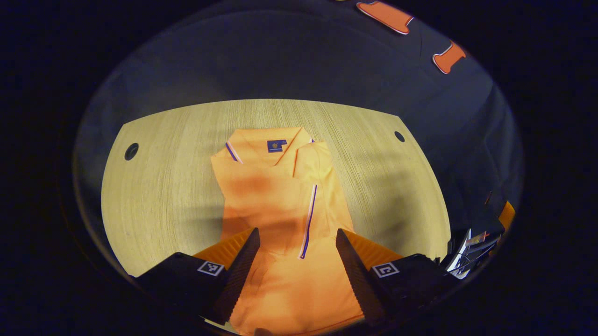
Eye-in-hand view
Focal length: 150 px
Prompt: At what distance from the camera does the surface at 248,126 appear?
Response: 30.7 cm from the camera.

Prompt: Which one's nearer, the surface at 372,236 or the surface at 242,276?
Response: Pretty sure it's the surface at 242,276.

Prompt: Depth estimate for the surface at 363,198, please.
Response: The depth is 28.7 cm.

